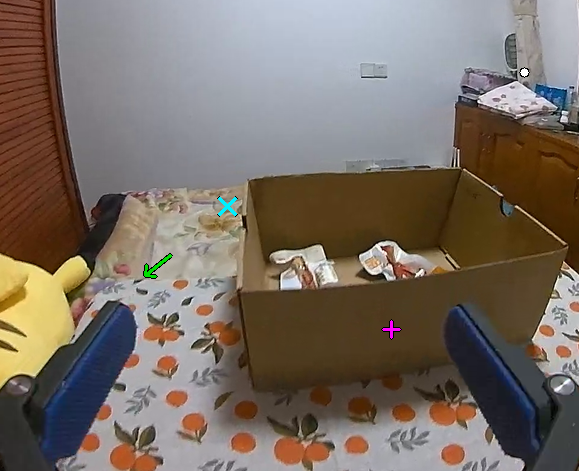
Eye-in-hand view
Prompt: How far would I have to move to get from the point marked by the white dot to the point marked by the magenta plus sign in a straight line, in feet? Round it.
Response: Straight line: 7 feet.

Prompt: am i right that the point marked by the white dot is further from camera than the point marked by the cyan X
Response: yes

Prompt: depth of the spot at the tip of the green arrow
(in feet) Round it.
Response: It's 3 feet away.

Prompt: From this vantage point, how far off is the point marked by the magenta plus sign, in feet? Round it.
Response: Close to 1 foot.

